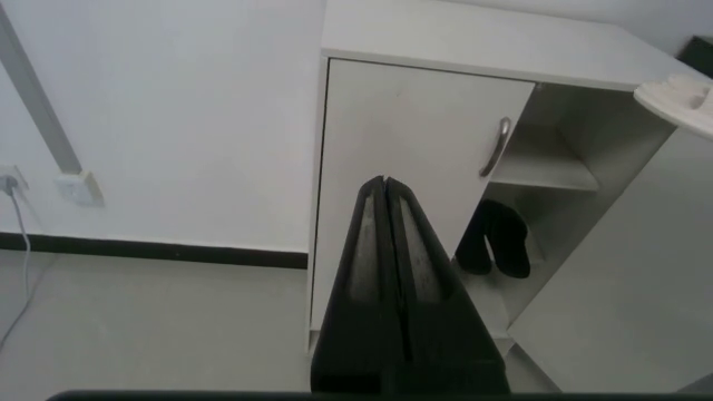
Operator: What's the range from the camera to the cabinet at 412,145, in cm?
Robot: 49.0
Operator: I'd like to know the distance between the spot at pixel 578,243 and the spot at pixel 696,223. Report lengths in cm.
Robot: 19.5
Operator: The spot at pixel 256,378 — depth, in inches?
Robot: 35.7
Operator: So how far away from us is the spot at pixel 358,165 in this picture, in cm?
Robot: 50.6
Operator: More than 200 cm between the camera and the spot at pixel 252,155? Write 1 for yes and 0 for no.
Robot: 0
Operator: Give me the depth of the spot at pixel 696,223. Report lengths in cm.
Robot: 52.6
